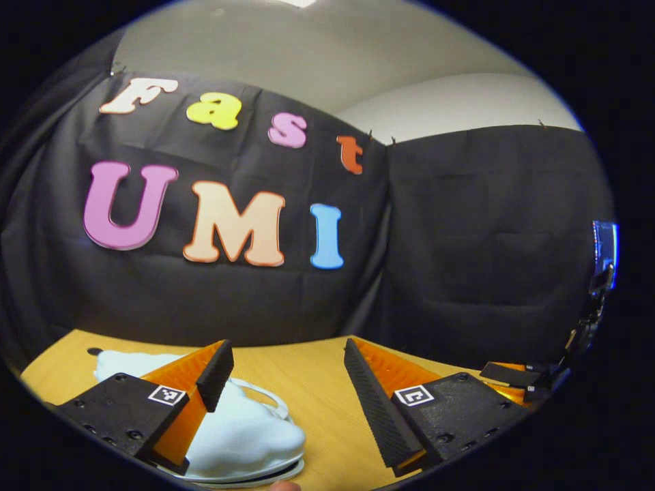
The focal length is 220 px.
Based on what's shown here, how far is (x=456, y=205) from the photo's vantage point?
97.5 cm

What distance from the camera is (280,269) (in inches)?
29.25

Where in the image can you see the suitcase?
[244,437]

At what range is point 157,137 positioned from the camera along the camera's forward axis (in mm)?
486

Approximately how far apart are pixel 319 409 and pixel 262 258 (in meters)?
0.547

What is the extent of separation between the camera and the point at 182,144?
0.547m

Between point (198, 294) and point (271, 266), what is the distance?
270 mm

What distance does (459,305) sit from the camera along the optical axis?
0.838 m

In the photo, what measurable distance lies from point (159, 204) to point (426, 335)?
1205 mm

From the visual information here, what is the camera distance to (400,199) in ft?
3.698

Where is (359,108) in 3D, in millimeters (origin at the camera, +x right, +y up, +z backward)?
(470, 1848, -2126)

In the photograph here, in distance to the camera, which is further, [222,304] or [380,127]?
[380,127]

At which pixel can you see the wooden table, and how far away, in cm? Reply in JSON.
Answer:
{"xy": [306, 395], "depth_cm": 36.9}

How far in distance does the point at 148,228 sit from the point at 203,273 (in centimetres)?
23.6

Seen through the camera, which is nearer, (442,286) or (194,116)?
(194,116)

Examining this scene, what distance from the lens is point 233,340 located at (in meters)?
0.626

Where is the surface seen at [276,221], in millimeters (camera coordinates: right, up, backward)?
(-177, 95, -749)

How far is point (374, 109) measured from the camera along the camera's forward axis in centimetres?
200.5

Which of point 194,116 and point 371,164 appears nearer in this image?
point 194,116
